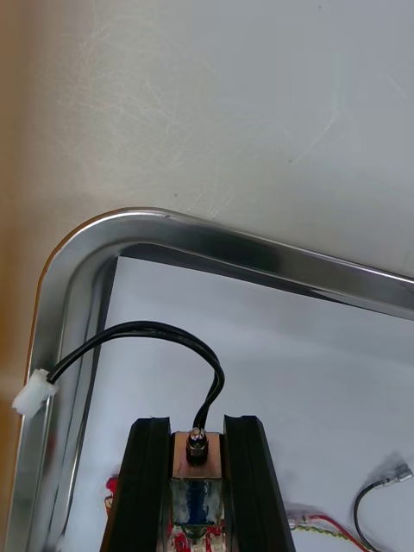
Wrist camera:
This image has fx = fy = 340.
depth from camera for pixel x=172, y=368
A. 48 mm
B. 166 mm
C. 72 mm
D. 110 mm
B

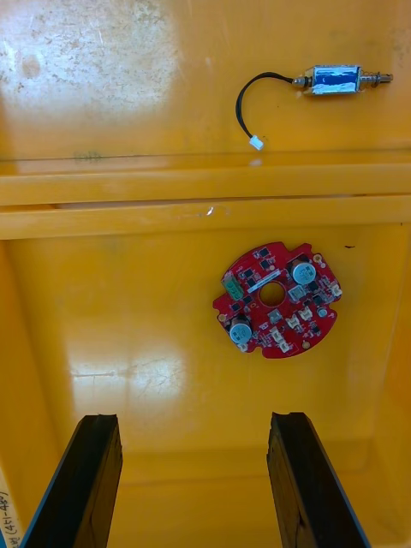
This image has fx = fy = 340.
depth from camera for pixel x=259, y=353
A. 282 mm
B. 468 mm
A

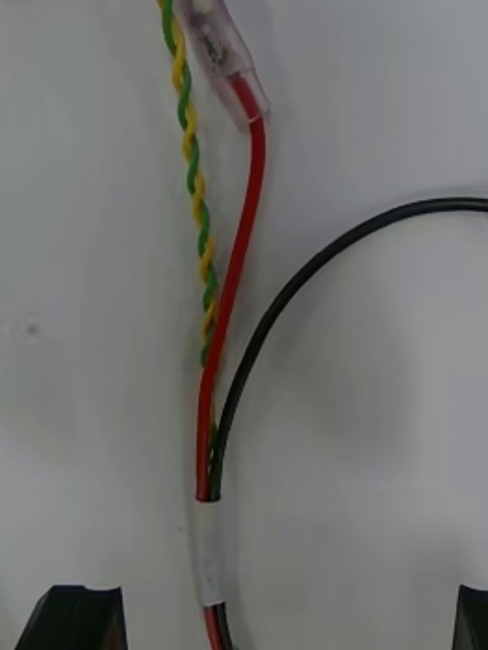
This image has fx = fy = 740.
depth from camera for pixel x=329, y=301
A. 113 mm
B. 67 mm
A

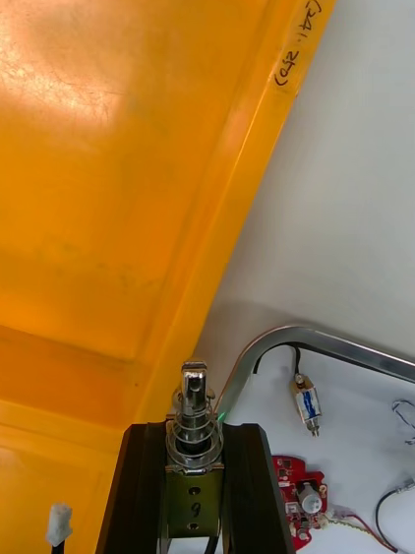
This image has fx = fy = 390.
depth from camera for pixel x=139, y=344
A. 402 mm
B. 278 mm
B

